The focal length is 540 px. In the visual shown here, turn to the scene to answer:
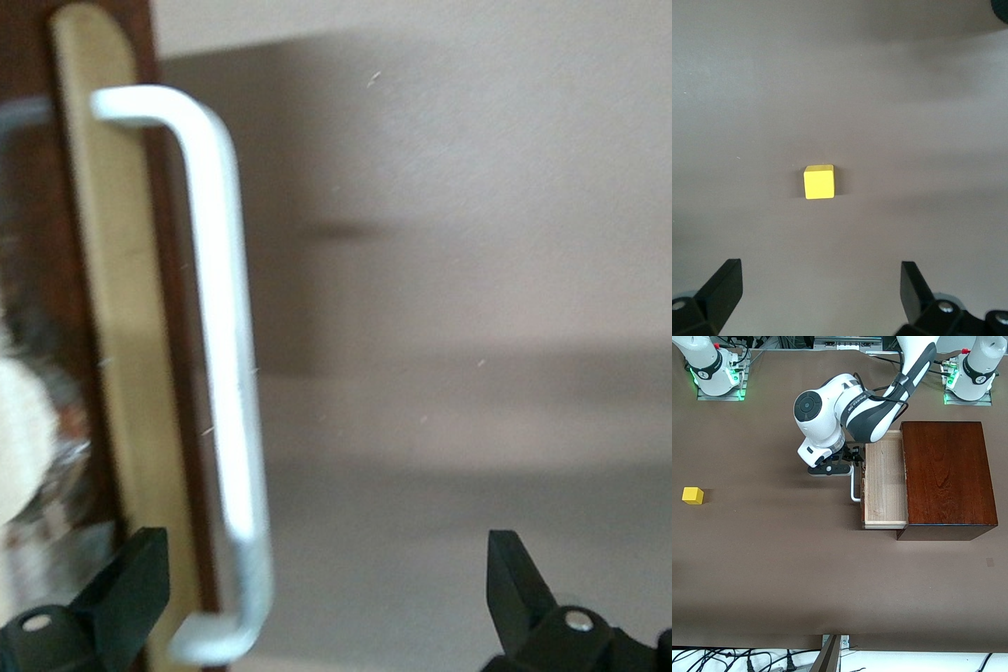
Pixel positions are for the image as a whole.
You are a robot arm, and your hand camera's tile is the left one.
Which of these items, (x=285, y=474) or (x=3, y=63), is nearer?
(x=3, y=63)

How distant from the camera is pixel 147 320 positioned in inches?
6.32

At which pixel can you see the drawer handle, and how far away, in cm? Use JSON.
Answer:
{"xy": [229, 377], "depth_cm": 14.9}

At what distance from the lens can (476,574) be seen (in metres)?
0.302

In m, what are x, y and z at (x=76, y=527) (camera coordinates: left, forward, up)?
(0.064, 0.136, -0.047)

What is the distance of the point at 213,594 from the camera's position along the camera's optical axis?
19.3cm

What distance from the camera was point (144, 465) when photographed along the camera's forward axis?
0.519 feet

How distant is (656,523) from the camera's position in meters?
0.270

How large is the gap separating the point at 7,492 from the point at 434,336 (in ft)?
0.657

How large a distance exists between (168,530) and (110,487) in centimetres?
3.1

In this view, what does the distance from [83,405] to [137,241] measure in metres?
0.048

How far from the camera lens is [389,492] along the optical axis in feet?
1.005

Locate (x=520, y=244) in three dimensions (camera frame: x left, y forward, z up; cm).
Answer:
(-9.0, 26.2, 4.5)

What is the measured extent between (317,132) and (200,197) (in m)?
0.153

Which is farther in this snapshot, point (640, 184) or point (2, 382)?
point (640, 184)

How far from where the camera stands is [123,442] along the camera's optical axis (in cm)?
15.0

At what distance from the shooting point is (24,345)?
0.402 feet
